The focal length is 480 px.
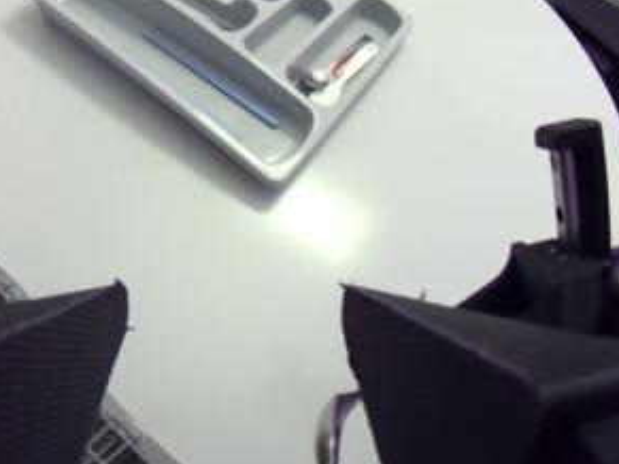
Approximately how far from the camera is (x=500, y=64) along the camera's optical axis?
0.577 m

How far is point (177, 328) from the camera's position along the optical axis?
368 millimetres

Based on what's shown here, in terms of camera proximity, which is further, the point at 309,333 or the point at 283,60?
the point at 283,60

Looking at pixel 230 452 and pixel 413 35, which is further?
pixel 413 35

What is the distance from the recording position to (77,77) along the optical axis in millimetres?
425

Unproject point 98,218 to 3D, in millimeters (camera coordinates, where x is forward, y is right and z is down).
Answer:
(382, -178, -9)

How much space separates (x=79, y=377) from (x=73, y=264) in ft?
1.056

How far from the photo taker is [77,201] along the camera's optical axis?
383 mm

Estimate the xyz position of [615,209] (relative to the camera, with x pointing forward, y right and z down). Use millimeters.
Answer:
(537, 401, -15)

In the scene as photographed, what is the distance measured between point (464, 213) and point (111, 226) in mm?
337

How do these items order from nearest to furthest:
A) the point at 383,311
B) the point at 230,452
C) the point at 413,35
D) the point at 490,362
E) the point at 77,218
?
the point at 490,362 < the point at 383,311 < the point at 230,452 < the point at 77,218 < the point at 413,35

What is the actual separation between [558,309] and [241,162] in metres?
0.304

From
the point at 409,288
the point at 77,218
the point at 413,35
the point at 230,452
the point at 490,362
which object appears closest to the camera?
the point at 490,362

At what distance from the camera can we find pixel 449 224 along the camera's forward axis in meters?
0.464

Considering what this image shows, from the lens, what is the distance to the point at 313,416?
36.9cm

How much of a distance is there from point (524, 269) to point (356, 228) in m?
0.270

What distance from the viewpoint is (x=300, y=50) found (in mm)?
448

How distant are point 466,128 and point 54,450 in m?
0.521

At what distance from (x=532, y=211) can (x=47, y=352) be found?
1.708ft

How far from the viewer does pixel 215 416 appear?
35.1cm

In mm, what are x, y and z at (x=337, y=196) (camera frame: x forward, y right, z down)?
(445, 26, -32)

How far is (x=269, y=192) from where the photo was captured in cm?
43.0

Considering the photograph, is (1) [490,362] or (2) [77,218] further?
(2) [77,218]
